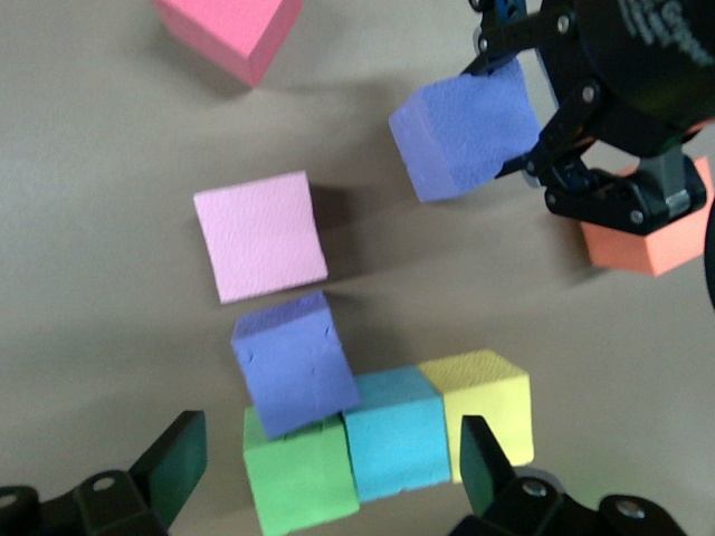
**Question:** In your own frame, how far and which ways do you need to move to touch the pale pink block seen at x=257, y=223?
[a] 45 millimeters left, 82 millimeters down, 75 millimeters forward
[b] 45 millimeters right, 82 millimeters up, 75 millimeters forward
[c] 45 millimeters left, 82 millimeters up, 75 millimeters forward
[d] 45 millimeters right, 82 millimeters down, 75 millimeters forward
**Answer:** c

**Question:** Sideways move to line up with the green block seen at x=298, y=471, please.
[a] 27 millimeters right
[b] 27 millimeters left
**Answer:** b

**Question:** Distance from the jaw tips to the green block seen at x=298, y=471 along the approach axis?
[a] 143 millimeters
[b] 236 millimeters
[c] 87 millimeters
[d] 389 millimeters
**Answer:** c

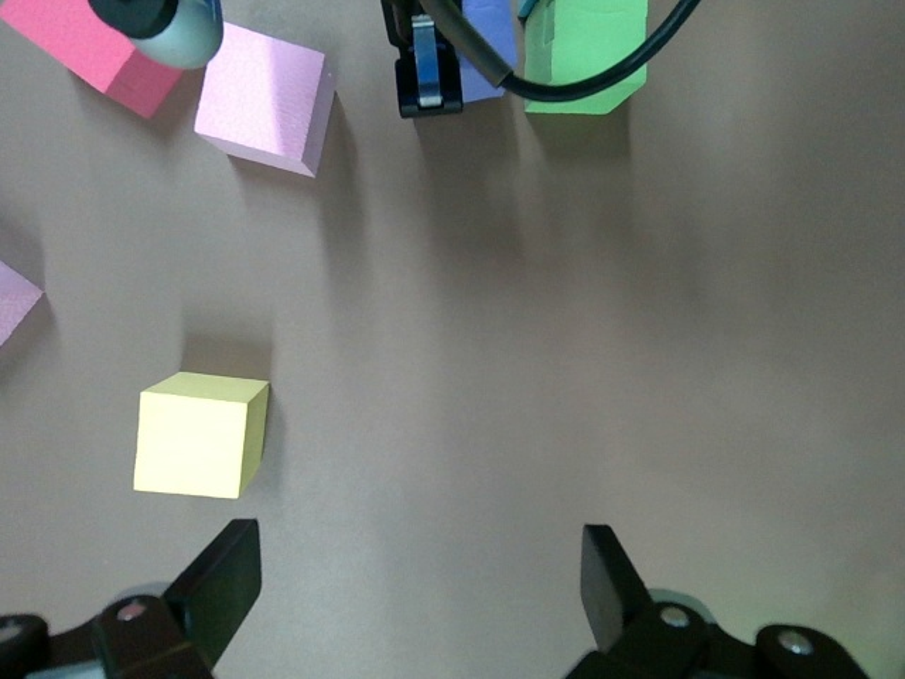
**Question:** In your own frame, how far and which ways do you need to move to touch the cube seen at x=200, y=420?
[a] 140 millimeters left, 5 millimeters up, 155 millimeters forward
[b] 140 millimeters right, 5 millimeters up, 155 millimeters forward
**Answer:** a

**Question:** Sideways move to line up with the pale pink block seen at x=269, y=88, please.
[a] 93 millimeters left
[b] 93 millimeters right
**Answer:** a

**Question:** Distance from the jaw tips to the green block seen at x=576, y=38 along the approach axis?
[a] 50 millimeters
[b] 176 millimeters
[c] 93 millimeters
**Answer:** b

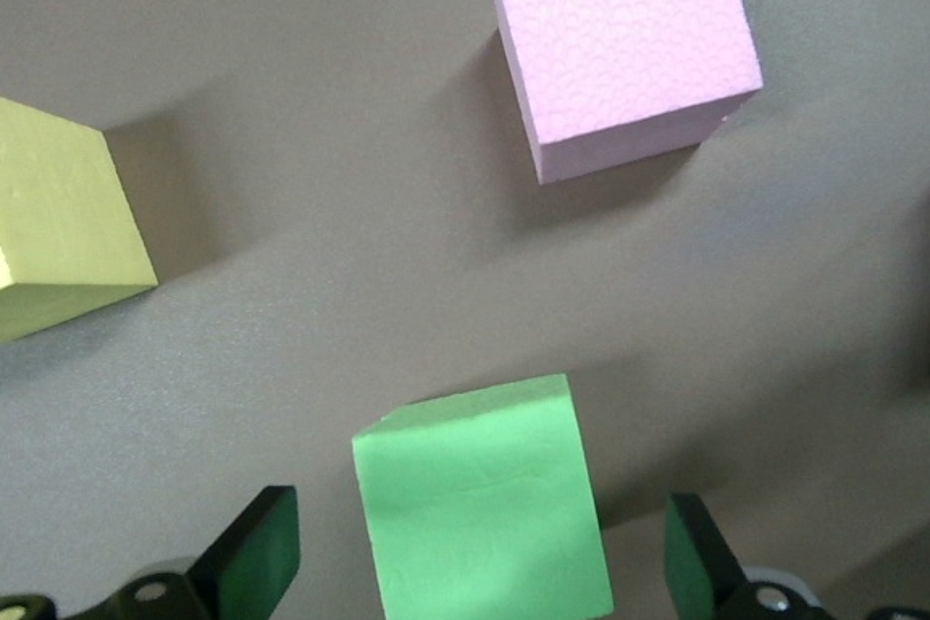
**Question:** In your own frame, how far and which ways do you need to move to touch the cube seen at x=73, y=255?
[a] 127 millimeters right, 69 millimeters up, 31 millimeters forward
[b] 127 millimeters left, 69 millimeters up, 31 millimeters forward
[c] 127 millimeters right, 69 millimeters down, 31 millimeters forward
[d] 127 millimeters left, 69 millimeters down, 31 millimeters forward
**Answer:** b

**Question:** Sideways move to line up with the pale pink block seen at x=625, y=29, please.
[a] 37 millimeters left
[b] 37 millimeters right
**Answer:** b

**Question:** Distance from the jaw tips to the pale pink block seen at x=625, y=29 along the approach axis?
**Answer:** 8 millimeters

